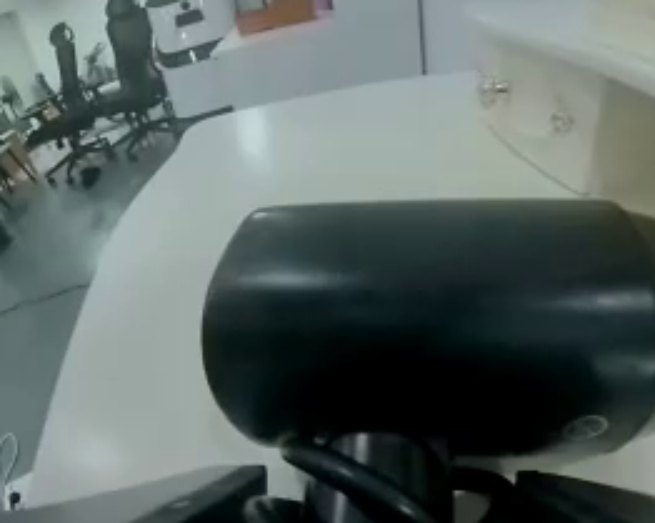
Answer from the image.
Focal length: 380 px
(1) Compared with the hair dryer at 453,324, is the surface at 176,281 closer to the camera?
Solution: no
(2) Compared with the surface at 603,271, is the surface at 471,181 closer to the camera?
Solution: no
(3) Compared with the surface at 51,181, is the surface at 523,43 closer to the camera?
Solution: yes
